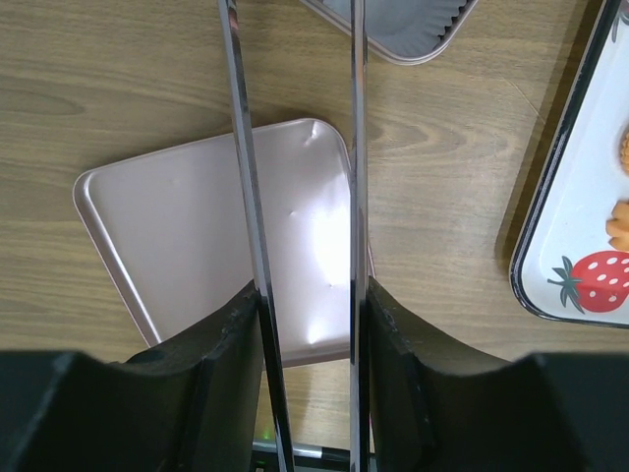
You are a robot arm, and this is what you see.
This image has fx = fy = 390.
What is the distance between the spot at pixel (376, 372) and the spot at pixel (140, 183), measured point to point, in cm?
Approx. 22 centimetres
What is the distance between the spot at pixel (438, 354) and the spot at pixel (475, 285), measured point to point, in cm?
Approx. 22 centimetres
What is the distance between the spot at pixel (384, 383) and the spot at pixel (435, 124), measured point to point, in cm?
Approx. 18 centimetres
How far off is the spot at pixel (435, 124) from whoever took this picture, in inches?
Approx. 9 inches
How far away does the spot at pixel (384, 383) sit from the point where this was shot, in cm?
Approx. 10 centimetres
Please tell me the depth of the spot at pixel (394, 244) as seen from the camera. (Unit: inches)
Approx. 11 inches
